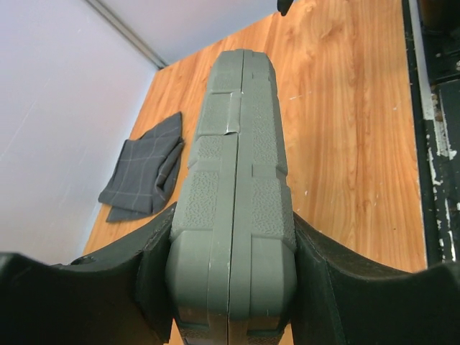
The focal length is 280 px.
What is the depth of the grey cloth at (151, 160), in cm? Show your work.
Real span ≈ 27.8 cm
Opposite edges: (123, 220), (173, 115)
Span in pixels = √((173 − 123)² + (220 − 115)²) = 116 px
Distance = focal length × real span ÷ span in pixels = 280 × 27.8 ÷ 116 = 67.1 cm
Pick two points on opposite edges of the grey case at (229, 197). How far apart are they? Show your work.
Real span ≈ 4.4 cm
Opposite edges: (179, 198), (289, 196)
Span in pixels = √((289 − 179)² + (198 − 196)²) = 110 px
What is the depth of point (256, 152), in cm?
12.6
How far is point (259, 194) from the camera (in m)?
0.109
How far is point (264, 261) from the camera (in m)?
0.090
